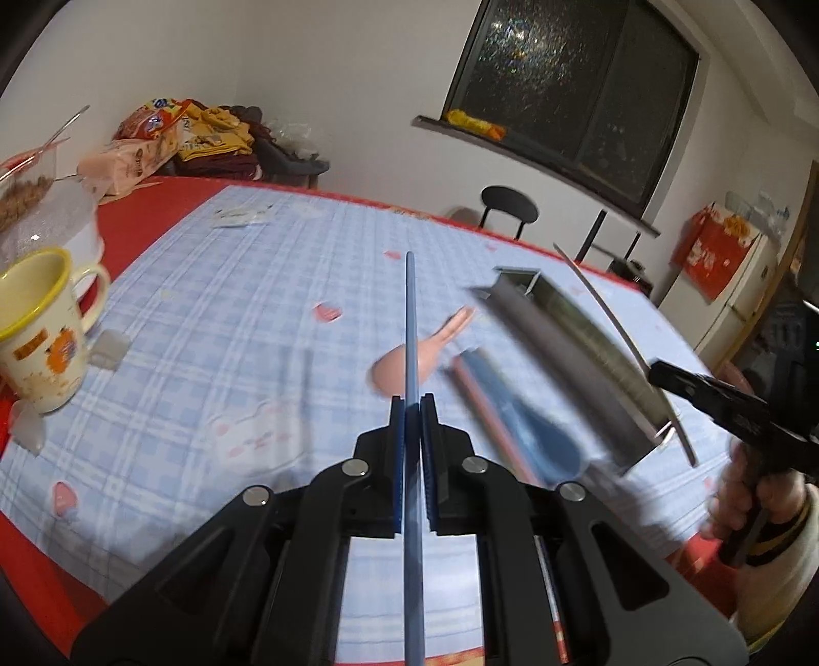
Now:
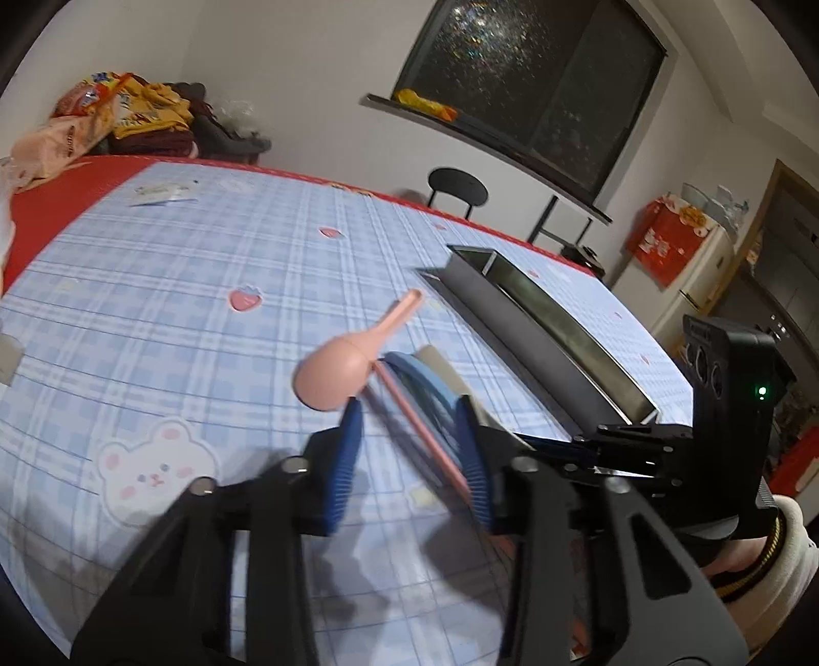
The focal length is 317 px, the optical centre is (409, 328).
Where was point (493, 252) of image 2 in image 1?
[536, 273]
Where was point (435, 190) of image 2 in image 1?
[489, 208]
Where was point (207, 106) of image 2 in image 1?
[265, 129]
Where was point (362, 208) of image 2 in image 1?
[421, 232]
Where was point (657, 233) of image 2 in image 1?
[704, 245]
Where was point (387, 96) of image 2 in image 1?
[437, 117]
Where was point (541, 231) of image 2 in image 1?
[592, 246]
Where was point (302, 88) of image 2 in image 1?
[355, 111]
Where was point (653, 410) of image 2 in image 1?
[672, 418]
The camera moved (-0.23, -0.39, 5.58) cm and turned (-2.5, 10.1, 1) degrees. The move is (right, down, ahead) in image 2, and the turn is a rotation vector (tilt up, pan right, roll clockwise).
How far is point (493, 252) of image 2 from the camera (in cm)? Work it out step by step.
Match in image 1: (536, 273)
Lens distortion: too large to triangulate
Estimated depth ≈ 38.3 cm
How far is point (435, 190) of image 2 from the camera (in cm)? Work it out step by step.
Match in image 1: (489, 208)
Lens distortion: too large to triangulate
Estimated depth ≈ 113.9 cm
